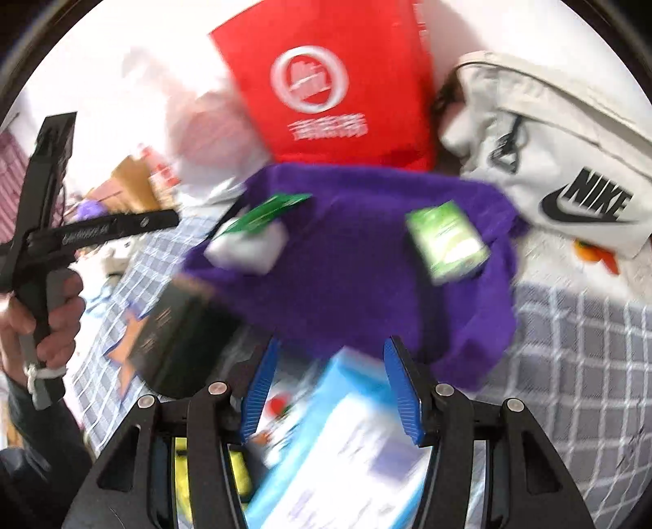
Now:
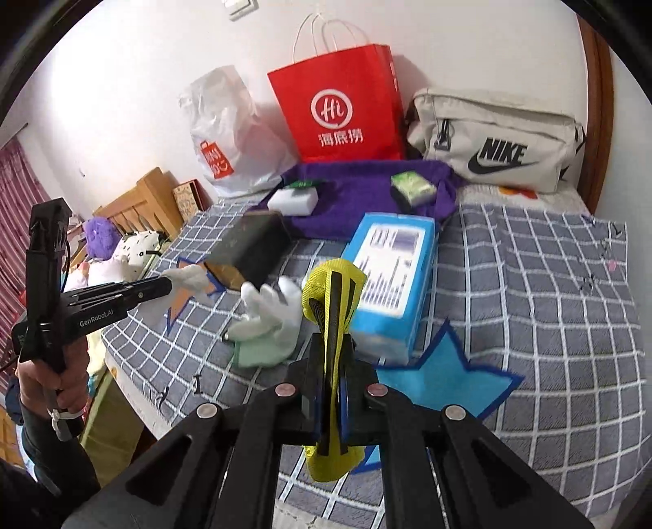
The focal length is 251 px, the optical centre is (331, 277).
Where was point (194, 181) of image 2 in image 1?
hidden
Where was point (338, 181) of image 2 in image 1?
[325, 199]
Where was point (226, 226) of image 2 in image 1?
[176, 258]
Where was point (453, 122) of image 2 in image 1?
[528, 123]
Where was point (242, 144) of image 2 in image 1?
[180, 146]
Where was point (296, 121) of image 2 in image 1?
[253, 102]
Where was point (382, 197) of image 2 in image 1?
[389, 249]
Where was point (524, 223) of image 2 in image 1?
[599, 333]
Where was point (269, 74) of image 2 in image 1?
[214, 32]
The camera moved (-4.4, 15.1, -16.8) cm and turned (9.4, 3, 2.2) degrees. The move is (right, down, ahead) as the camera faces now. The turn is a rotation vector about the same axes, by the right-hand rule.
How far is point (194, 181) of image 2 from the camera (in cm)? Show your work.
Match in image 1: hidden, so can't triangulate
Depth by eye ≈ 84.5 cm
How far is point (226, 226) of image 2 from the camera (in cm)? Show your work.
Match in image 1: (176, 258)
Lens distortion: too large to triangulate
Depth by eye ≈ 51.4 cm
